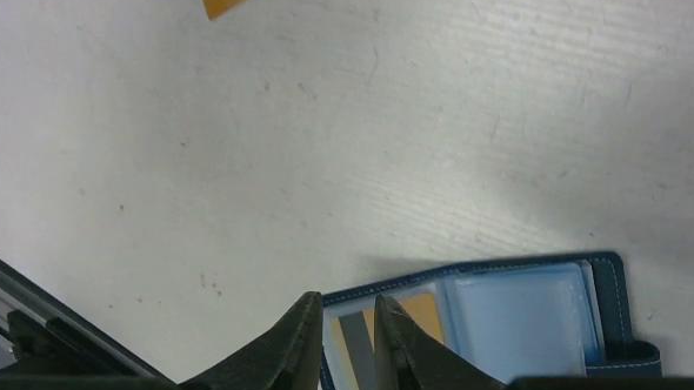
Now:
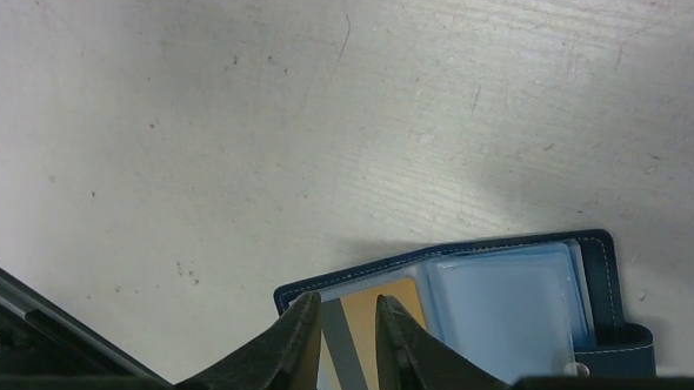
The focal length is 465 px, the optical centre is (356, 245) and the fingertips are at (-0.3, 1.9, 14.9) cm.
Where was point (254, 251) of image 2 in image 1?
[278, 265]
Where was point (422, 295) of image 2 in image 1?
[441, 310]
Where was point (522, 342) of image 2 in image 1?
[537, 357]
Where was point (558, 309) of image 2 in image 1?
[570, 326]
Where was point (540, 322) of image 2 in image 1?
[553, 338]
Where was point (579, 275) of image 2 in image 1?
[590, 294]
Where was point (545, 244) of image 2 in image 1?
[558, 264]
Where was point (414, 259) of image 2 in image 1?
[433, 275]
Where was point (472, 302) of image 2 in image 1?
[488, 318]
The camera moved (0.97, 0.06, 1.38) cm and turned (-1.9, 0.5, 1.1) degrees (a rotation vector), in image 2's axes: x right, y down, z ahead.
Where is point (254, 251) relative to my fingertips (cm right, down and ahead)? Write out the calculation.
Match in image 1: (278, 265)
Lens distortion: small
Without the rotation = (278, 265) rotated by (1.9, -0.5, -1.1) degrees = (274, 251)
Parallax in x = 274 − 254 = 20 px
Pixels from centre = 274 − 356 = -82 px
Depth = (focal length × move right − pixels from centre × move ahead) ÷ parallax = (465 × 0.97 − (-82) × 1.38) ÷ 20 = (451.05 − (-113.16)) ÷ 20 = 564.21 ÷ 20 = 28.2 cm
Right of the camera = (x − centre x) × depth ÷ focal length = (254 − 356) × 28.2 ÷ 465 = -6.2 cm
Down from the camera = (y − centre y) × depth ÷ focal length = (251 − 245) × 28.2 ÷ 465 = 0.4 cm
From the fingertips = (right, down, depth) − fingertips = (-6.2, 0.4, 28.2) − (-0.3, 1.9, 14.9) = (-5.9, -1.5, 13.3) cm
Would the fingertips close on that exact spot? no
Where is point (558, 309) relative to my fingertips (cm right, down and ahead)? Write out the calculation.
Match in image 1: (570, 326)
Lens distortion: small
Without the rotation = (570, 326) rotated by (1.9, -0.5, -1.1) degrees = (565, 306)
Parallax in x = 565 − 558 = 7 px, too small to triangulate
Depth ≈ 18.9 cm
Right of the camera = (x − centre x) × depth ÷ focal length = (558 − 356) × 18.9 ÷ 465 = 8.2 cm
Down from the camera = (y − centre y) × depth ÷ focal length = (309 − 245) × 18.9 ÷ 465 = 2.6 cm
From the fingertips = (right, down, depth) − fingertips = (8.2, 2.6, 18.9) − (-0.3, 1.9, 14.9) = (8.5, 0.7, 4.0) cm
Would the fingertips close on that exact spot? no
